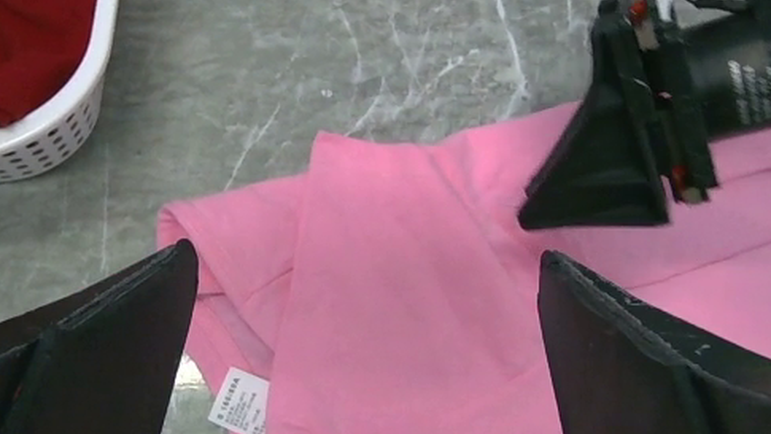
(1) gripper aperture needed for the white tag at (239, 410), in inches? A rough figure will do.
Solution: My estimate is 1 inch.
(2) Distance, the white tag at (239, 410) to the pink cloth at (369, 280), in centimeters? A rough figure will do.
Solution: Roughly 10 centimeters.
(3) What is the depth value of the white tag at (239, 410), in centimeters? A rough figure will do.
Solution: I'd say 33 centimeters.
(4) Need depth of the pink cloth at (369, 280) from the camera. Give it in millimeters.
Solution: 372 millimeters, roughly.
